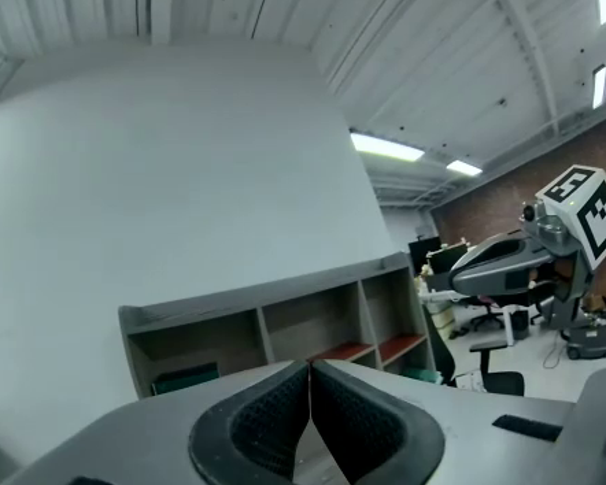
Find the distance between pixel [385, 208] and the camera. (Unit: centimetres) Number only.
487.5
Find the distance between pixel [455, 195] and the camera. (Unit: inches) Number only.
185.2
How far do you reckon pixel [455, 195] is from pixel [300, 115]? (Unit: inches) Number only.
217.5
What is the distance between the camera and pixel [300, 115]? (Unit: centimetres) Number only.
95.8
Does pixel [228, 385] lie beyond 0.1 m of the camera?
nope
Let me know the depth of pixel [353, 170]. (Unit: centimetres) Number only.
97.4
